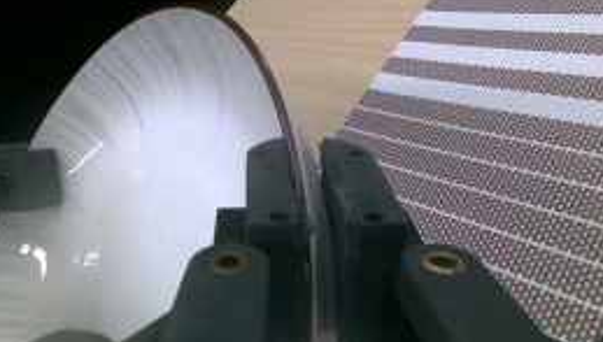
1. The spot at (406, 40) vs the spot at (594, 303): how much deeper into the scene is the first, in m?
I'd say 0.107 m.
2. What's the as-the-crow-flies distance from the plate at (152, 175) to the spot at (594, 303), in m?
It comes to 0.143 m.
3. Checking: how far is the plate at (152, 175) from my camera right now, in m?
Looks like 0.178 m.
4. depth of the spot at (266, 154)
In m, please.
Roughly 0.100 m from the viewpoint.
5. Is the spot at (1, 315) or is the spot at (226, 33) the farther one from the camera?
The spot at (1, 315) is further away.
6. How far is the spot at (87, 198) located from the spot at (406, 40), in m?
Approximately 0.169 m.
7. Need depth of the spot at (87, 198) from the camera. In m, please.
It's 0.196 m away.
